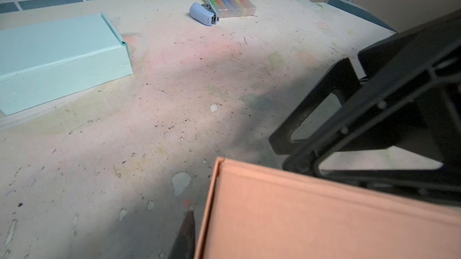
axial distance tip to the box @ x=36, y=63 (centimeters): 14.3
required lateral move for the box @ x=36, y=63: left
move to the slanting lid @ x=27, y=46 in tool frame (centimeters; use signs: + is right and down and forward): [-21.3, -6.3, 16.9]
